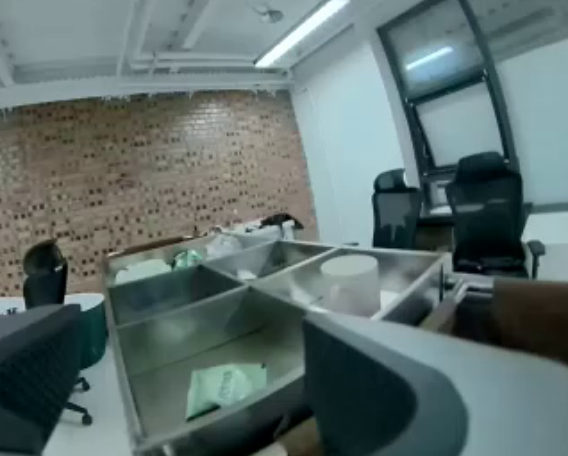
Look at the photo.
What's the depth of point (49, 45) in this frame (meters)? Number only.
1.425

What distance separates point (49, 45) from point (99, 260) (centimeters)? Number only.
218.6

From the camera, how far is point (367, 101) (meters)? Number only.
2.757

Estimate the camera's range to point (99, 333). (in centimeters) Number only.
196.4

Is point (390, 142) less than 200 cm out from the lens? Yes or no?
no

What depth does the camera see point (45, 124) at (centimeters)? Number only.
175.0

